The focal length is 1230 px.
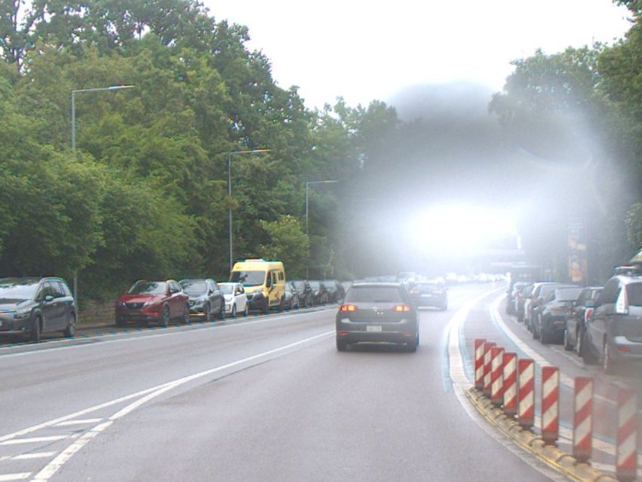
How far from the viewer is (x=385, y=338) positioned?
25274mm

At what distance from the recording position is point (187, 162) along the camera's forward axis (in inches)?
2289

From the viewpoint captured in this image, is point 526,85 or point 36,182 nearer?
point 36,182

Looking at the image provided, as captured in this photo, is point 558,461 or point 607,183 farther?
point 607,183

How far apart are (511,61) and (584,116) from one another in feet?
16.2

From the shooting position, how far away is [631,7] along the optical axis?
34.5 m

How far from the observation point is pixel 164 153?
56991 mm

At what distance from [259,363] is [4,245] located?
17762 millimetres

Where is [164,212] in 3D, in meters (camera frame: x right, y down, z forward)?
(-6.63, -1.13, 52.14)

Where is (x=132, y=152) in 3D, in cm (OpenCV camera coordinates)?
(-862, -387, 5646)

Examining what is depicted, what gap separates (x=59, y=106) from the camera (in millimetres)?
51218

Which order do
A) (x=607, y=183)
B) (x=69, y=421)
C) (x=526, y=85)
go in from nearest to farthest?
(x=69, y=421)
(x=526, y=85)
(x=607, y=183)

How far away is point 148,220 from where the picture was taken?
4818 cm

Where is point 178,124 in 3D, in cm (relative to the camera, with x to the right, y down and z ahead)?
(-719, -560, 6208)

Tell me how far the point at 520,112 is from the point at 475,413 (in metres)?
52.3

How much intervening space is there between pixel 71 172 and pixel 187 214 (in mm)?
17651

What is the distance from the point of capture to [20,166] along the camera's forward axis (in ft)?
125

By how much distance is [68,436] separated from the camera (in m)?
11.9

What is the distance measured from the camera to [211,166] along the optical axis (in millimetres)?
62335

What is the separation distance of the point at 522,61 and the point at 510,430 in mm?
55034

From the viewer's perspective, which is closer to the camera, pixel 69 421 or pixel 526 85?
pixel 69 421

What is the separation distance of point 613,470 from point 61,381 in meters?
11.3

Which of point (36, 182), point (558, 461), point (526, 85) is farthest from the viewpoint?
point (526, 85)
